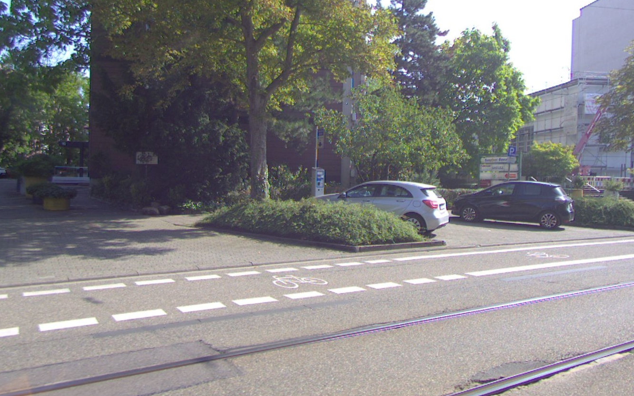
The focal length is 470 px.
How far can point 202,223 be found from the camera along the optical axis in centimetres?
1252

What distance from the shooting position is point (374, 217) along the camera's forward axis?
10834mm

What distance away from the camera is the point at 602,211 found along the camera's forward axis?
1816 centimetres

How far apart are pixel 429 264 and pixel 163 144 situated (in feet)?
32.5

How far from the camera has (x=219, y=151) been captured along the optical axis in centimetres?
1590

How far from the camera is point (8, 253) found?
7.99 meters

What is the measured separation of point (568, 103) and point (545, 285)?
157ft

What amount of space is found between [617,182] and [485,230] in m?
36.1

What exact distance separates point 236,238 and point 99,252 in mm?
3203

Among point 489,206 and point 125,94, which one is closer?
point 125,94

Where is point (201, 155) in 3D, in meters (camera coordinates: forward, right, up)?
(16.22, -4.07, 1.42)

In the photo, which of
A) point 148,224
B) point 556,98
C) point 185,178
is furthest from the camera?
point 556,98

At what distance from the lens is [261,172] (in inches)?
503

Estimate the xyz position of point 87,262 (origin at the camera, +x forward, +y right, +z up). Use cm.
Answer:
(788, -394, -106)

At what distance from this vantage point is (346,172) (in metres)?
24.3

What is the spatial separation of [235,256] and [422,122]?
50.9ft

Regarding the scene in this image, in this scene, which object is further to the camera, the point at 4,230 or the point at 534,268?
the point at 4,230

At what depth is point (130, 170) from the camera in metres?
21.1

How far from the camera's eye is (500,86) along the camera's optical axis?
1307 inches

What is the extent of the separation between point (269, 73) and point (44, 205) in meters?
9.57

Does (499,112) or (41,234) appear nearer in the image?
(41,234)

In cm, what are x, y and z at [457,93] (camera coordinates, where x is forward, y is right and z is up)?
(3858, 1125, 814)

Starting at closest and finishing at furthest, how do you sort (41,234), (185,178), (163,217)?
(41,234)
(163,217)
(185,178)
